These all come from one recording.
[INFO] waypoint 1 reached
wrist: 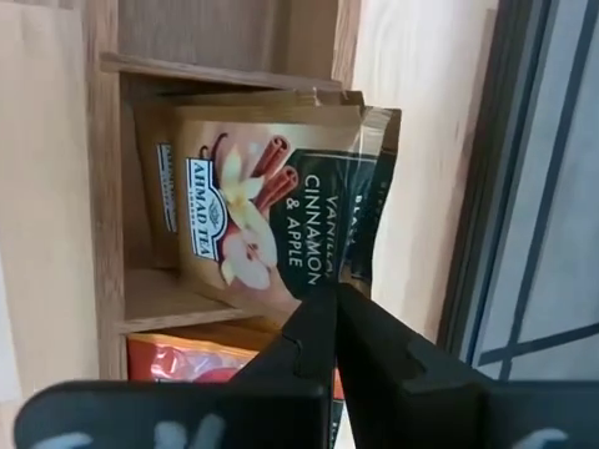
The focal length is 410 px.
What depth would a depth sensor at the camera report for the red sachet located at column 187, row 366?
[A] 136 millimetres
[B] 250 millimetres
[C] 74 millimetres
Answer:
[A]
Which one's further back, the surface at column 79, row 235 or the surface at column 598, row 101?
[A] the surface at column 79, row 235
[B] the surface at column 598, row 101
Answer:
[B]
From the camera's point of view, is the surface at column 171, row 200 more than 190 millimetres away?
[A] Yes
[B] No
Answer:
[B]
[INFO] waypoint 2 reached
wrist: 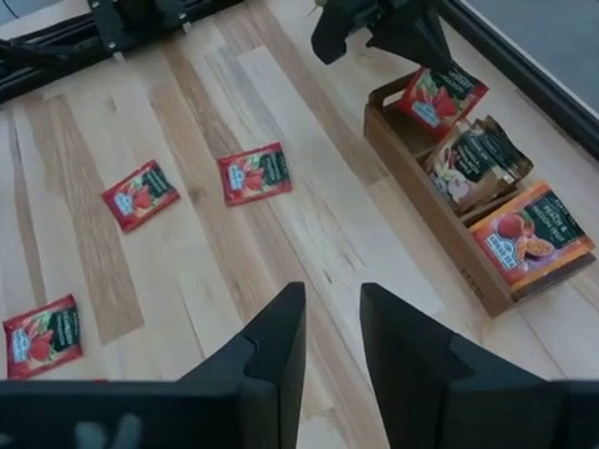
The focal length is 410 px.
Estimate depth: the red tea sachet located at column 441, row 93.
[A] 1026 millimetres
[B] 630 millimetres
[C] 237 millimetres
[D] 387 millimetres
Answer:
[D]
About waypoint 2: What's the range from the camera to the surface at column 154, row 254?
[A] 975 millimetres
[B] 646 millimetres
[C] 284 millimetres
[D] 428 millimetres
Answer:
[D]
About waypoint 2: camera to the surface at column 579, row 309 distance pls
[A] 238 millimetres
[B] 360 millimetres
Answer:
[B]
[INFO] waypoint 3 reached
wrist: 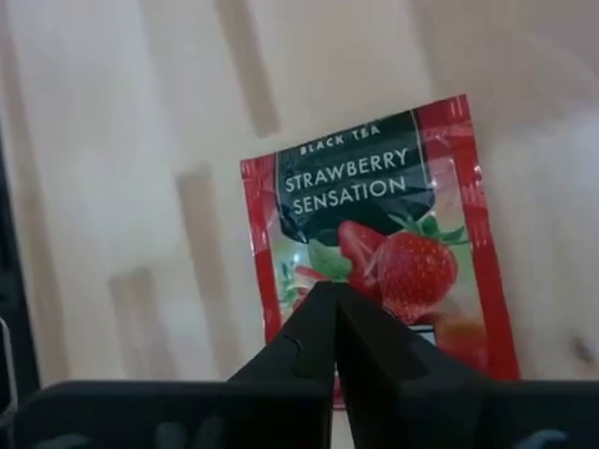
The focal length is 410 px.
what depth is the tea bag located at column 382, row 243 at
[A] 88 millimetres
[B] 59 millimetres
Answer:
[A]
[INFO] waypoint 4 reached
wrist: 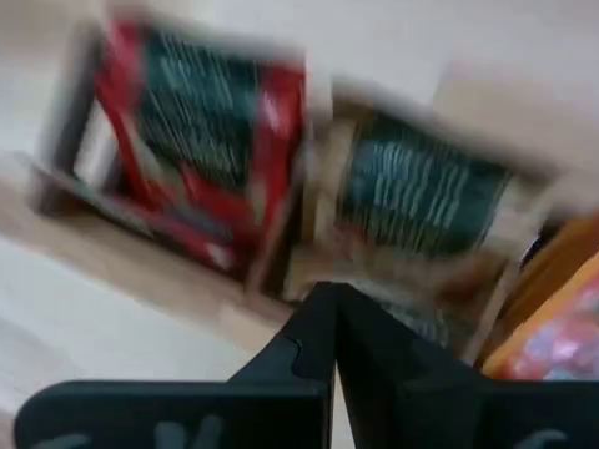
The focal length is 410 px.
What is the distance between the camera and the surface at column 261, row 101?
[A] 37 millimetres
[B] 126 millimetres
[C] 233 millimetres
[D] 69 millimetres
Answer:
[B]
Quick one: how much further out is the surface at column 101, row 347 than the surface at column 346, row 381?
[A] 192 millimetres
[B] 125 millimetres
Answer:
[B]
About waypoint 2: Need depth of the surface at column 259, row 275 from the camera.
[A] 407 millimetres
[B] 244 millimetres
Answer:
[A]
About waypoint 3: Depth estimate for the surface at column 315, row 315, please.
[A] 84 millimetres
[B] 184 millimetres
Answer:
[A]
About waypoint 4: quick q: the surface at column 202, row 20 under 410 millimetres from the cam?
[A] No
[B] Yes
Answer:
[B]
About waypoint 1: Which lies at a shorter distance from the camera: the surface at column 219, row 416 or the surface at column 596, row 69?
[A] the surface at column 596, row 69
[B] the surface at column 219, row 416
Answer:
[B]
